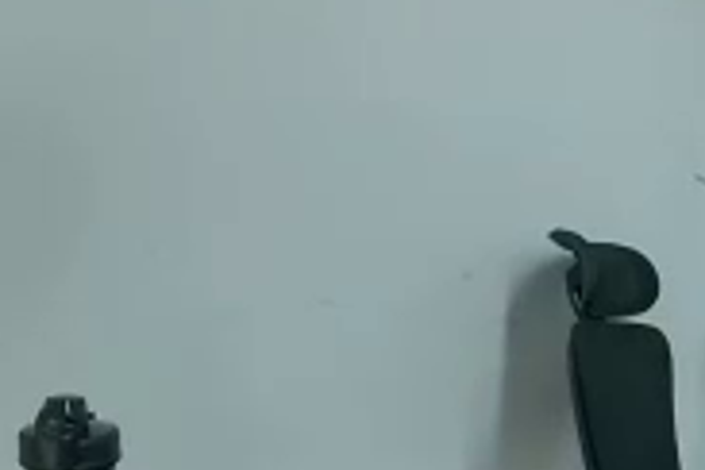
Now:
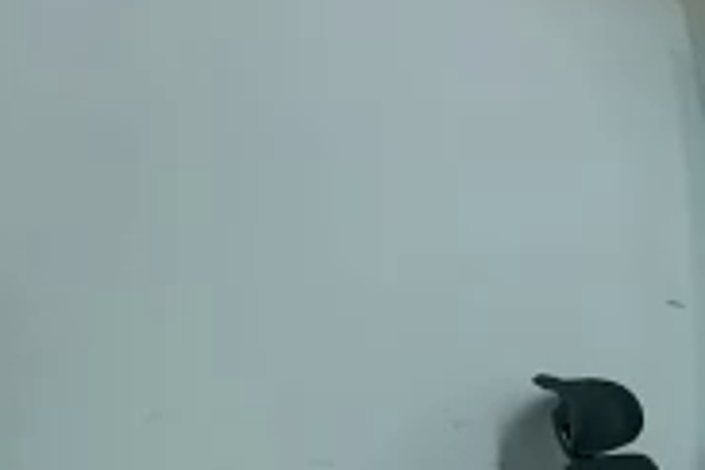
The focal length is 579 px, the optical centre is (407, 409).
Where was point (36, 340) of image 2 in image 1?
[36, 161]
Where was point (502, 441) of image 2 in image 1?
[513, 297]
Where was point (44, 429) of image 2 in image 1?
[42, 252]
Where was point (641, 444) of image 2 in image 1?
[654, 316]
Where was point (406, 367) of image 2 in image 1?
[419, 212]
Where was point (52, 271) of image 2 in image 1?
[54, 90]
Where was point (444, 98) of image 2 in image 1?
out of view
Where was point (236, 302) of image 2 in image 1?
[246, 129]
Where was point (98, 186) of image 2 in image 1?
[105, 4]
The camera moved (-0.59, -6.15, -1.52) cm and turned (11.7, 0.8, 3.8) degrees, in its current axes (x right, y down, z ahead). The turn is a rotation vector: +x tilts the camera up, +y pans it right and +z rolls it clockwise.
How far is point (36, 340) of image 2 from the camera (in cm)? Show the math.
Match in image 1: (36, 161)
Lens distortion: too large to triangulate
Depth ≈ 71.1 cm
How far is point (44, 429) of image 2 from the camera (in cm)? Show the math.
Match in image 1: (42, 252)
Lens distortion: too large to triangulate
Depth ≈ 71.6 cm
